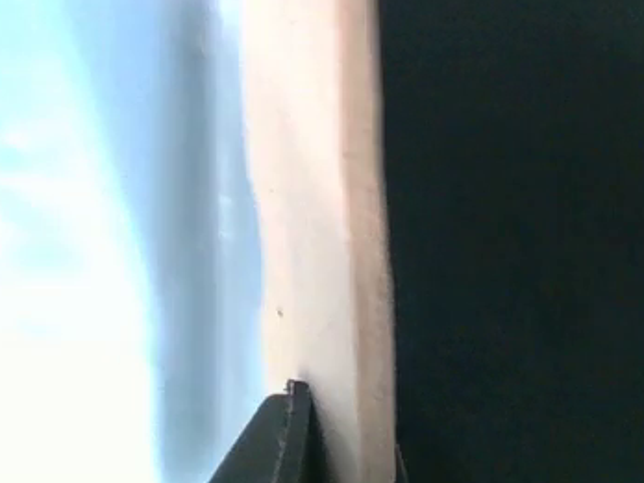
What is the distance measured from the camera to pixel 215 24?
0.422 feet

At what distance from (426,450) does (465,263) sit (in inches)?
1.93

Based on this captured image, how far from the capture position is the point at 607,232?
0.362ft

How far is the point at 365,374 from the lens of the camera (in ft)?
0.25

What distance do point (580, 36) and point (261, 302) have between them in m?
0.07

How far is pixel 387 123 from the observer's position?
4.83 inches

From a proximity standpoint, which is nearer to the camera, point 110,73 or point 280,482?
point 280,482

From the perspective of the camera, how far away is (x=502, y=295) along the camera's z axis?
117 mm

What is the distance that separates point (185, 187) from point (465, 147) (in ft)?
0.16

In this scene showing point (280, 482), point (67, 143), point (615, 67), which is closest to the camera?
point (280, 482)

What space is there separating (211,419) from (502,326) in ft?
0.17

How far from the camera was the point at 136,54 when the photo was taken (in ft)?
0.41

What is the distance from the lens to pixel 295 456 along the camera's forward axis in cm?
7.7

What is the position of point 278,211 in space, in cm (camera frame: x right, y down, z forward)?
(-0.7, -0.5, 10.9)

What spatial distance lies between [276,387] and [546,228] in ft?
0.16

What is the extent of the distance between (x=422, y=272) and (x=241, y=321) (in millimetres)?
32

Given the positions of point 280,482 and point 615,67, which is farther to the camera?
point 615,67

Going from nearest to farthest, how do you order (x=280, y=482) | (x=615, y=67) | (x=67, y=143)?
(x=280, y=482)
(x=615, y=67)
(x=67, y=143)

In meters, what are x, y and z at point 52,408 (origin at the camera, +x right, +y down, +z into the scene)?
(-0.050, 0.031, 0.136)

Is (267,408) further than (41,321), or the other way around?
(41,321)

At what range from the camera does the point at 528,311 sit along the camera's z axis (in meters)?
0.12

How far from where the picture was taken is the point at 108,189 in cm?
12.8

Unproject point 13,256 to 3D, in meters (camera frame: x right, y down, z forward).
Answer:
(-0.058, 0.003, 0.137)
